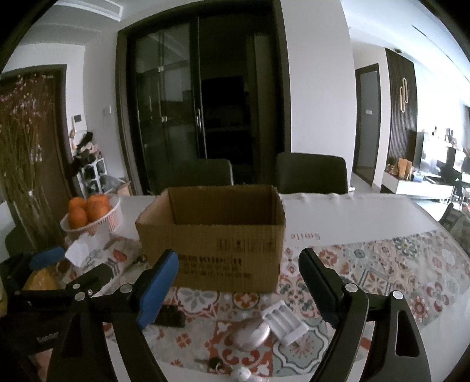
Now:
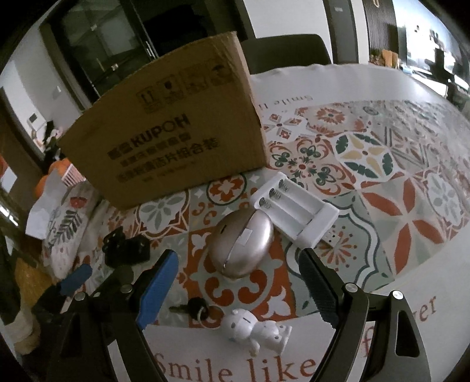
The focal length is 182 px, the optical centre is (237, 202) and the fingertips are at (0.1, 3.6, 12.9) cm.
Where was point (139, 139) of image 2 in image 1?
[205, 259]
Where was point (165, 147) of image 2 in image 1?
[219, 268]
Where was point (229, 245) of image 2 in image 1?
[245, 335]
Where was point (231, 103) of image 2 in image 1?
[268, 261]
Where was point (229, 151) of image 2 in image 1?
[255, 281]
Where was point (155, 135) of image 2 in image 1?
[217, 261]
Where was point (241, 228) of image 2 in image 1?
[254, 328]
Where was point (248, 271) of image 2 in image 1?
[250, 350]
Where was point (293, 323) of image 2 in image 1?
[269, 378]
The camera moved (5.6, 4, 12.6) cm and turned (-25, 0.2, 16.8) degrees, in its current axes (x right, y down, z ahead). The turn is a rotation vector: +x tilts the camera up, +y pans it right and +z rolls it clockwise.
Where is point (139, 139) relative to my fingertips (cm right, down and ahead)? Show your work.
Same point in image 1: (205, 259)
Lens distortion: too large to triangulate
Estimated depth ≈ 15.1 cm
Right of the camera ≈ -9.6 cm
Down from the camera ≈ -6.2 cm
From the fingertips = (right, down, depth) − fingertips = (-9.6, -6.2, 15.1) − (0.1, 3.6, 12.9) = (-9.7, -9.8, 2.2) cm
If I closed now, would that point be between the fingertips? no
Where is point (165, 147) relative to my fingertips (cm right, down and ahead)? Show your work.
Same point in image 1: (219, 268)
Lens distortion: too large to triangulate
Estimated depth ≈ 16.5 cm
Right of the camera ≈ -7.2 cm
Down from the camera ≈ -5.5 cm
From the fingertips = (right, down, depth) − fingertips = (-7.2, -5.5, 16.5) − (0.1, 3.6, 12.9) = (-7.3, -9.1, 3.6) cm
If I closed now, would that point be between the fingertips? no
